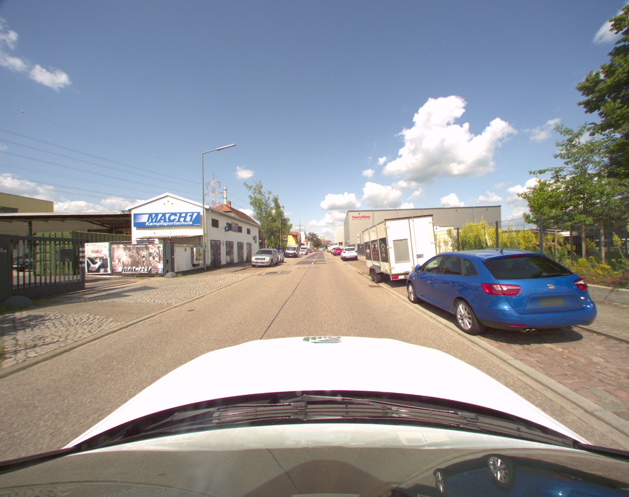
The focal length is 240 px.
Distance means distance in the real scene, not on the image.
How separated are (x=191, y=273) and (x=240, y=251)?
9.49 meters

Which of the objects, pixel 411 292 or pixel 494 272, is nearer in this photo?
pixel 494 272

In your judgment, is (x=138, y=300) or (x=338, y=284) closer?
(x=138, y=300)

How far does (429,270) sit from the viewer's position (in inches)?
214

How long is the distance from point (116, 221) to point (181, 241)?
938 centimetres

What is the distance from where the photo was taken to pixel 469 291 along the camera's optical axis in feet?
13.3

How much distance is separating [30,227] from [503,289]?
3134cm

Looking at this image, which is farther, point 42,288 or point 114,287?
point 114,287

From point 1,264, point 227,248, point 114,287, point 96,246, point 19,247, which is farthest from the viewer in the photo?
point 227,248

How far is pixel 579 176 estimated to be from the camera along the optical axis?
8.66m

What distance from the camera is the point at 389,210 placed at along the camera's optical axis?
5797 centimetres

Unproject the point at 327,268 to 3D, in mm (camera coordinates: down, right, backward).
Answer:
(1662, 664, -19004)

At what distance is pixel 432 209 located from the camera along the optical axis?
188ft

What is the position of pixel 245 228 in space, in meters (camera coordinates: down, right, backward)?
(-2.13, -8.30, -26.74)

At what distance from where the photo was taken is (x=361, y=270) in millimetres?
16920

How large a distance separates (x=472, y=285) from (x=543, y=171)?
929 centimetres

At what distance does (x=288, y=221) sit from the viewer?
50680 millimetres

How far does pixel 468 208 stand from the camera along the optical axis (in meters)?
56.5

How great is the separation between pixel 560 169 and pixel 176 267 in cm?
1909

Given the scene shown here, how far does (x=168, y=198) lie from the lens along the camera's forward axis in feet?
57.1

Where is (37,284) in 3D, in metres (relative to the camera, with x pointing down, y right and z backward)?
(1.14, -8.79, -7.36)

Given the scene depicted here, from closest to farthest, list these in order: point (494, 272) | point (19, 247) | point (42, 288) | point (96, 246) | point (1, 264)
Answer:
point (494, 272) → point (1, 264) → point (19, 247) → point (42, 288) → point (96, 246)

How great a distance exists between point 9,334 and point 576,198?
1679 cm
